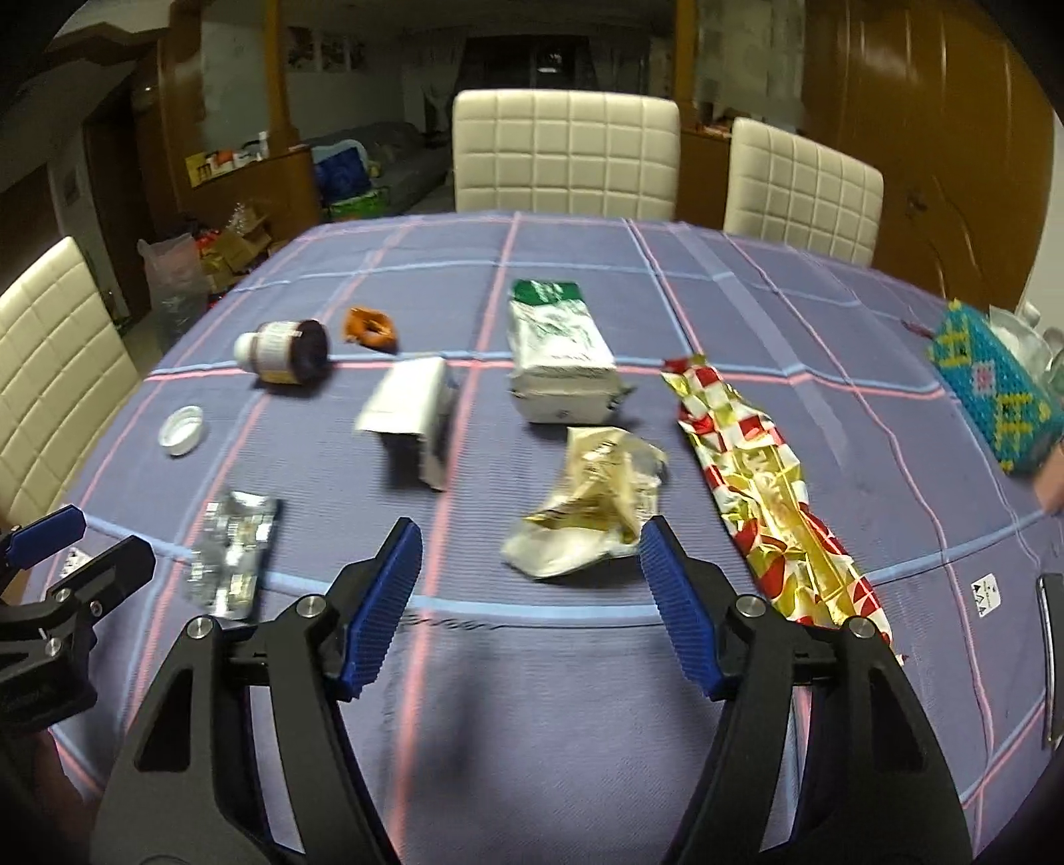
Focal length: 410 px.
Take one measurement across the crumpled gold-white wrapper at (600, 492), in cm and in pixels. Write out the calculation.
Real size ~ 7.3 cm
Edge pixels: (551, 578), (634, 434)
Size in the image = sqrt((634 - 551)**2 + (578 - 434)**2) = 166 px
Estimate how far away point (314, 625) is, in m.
0.064
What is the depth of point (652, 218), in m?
0.655
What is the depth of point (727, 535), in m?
0.179
